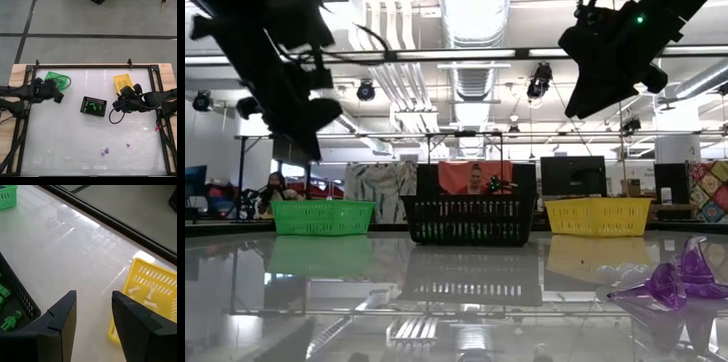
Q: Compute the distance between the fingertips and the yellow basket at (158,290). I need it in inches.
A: My estimate: 9.5 inches.
